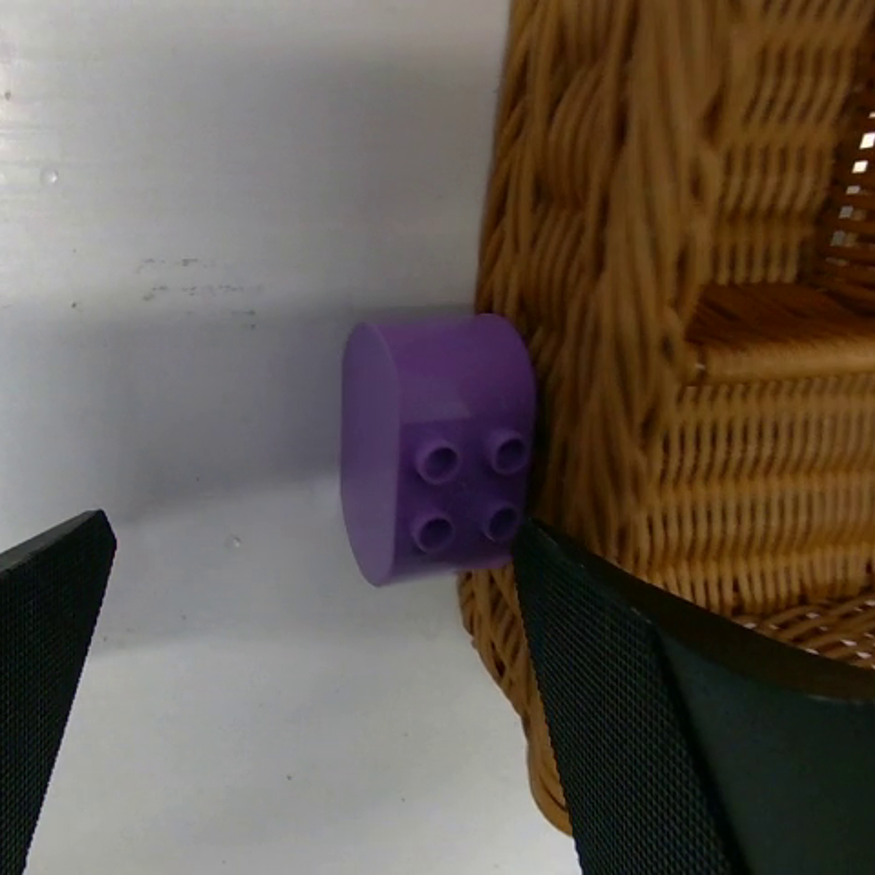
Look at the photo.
<question>pointing line of jaws within 2 cm of the purple lego at pixel <440, 447>
A. No B. Yes</question>
<answer>A</answer>
<question>Determine the left-right offset of the wicker tray at pixel <631, 219> from the fingertips.
A. 5 cm to the left B. 5 cm to the right</question>
<answer>B</answer>
<question>What's the forward offset of the wicker tray at pixel <631, 219> from the fingertips along the tool axis?
A. 2 cm B. 1 cm</question>
<answer>A</answer>
